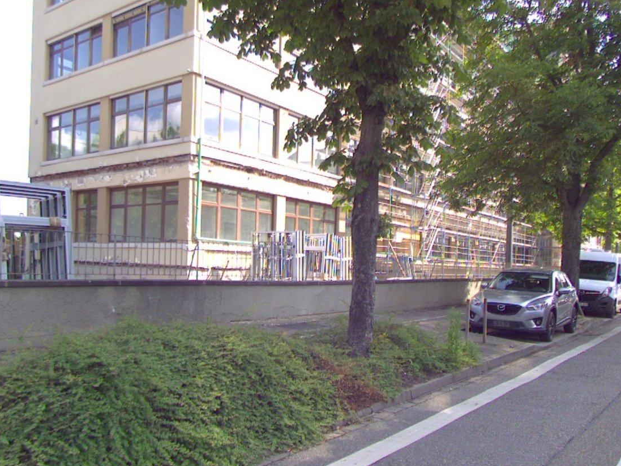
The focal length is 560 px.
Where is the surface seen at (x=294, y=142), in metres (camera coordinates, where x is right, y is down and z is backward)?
(-0.27, -1.32, -8.63)

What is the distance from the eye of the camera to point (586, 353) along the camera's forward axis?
11236mm

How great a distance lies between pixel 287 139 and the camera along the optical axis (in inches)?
332

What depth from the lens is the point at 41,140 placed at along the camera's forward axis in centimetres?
2951

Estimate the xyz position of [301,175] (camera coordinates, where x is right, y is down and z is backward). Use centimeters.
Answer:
(-51, -285, -2912)

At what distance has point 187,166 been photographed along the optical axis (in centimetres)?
2275

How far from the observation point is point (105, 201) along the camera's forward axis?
2608cm

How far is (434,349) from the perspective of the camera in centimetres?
850

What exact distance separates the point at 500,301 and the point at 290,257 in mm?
10604

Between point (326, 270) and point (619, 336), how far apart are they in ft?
24.3

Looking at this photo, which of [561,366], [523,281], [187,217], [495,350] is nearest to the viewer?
[561,366]

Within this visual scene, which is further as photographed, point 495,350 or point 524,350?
point 524,350

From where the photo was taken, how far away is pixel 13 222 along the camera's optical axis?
8932 mm

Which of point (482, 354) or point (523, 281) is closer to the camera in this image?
point (482, 354)

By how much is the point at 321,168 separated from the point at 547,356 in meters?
5.95

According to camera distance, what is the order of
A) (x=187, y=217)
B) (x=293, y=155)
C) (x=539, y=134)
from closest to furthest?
(x=539, y=134) → (x=187, y=217) → (x=293, y=155)

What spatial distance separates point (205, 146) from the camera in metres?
23.4

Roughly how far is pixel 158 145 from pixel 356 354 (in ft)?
59.6

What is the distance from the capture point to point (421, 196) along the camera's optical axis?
38.8m

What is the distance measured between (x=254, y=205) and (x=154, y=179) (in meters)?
4.93

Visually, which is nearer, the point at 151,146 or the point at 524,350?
the point at 524,350

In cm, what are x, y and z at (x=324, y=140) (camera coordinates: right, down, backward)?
(20, -144, -932)

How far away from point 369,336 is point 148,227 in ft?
74.4
